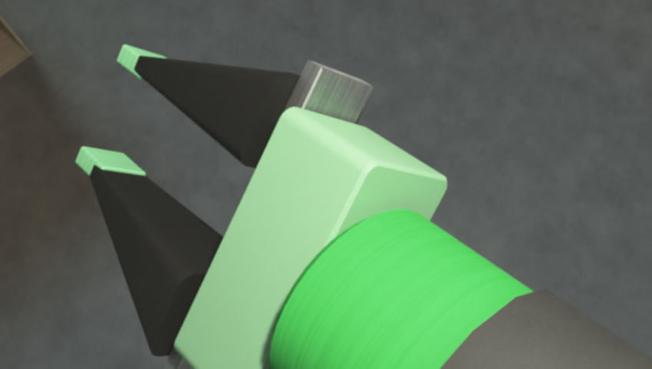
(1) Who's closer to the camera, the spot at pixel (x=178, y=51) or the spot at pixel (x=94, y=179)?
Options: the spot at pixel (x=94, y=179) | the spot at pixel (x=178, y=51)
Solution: the spot at pixel (x=94, y=179)
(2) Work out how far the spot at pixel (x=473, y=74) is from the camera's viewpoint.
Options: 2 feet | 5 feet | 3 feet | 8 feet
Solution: 5 feet
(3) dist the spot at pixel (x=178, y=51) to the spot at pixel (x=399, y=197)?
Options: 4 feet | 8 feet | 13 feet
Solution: 4 feet
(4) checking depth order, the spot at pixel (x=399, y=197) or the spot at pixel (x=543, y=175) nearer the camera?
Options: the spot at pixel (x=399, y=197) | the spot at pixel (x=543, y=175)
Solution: the spot at pixel (x=399, y=197)
